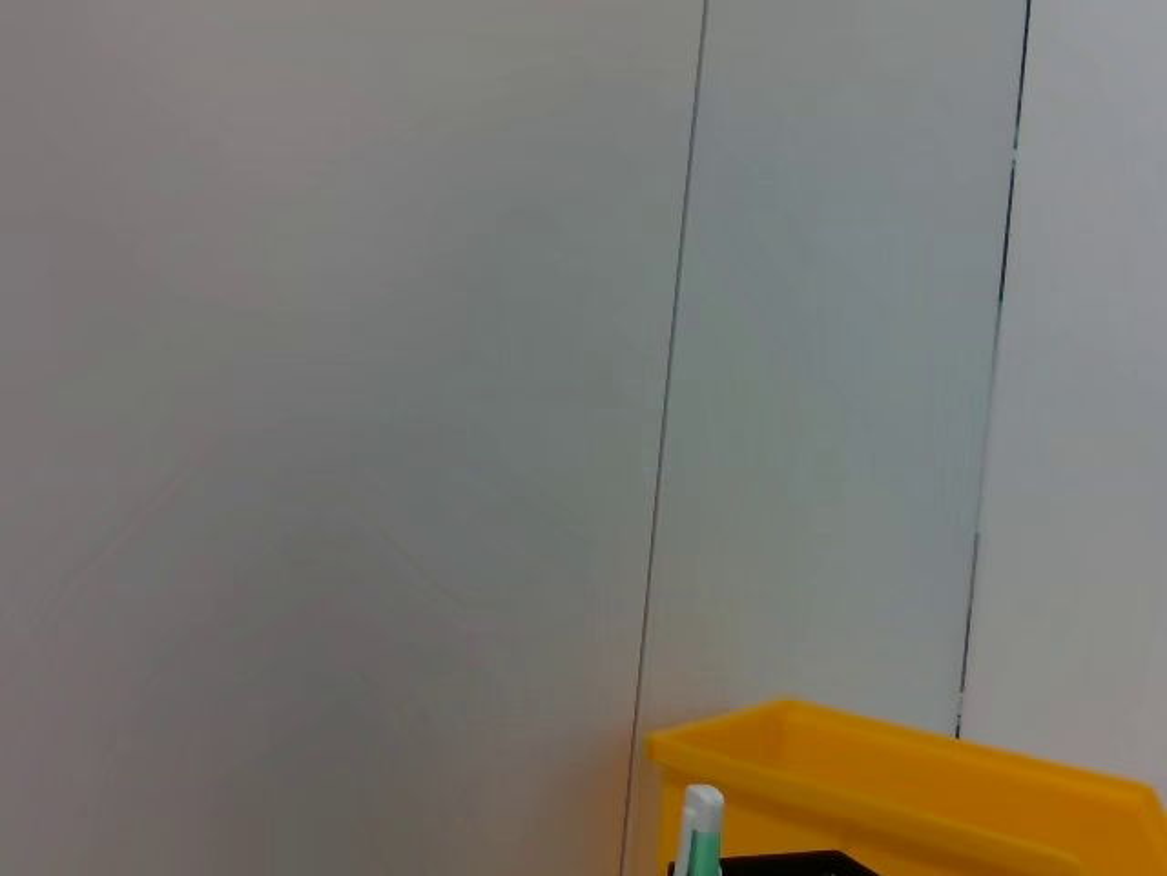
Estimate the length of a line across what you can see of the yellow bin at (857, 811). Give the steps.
True size ~ 21.7 cm
Edge pixels: (664, 789), (1149, 789)
Apparent size = 1149 - 664 = 485 px
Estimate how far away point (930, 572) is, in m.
0.805
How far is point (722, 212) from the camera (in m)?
0.579
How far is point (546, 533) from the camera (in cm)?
49.6
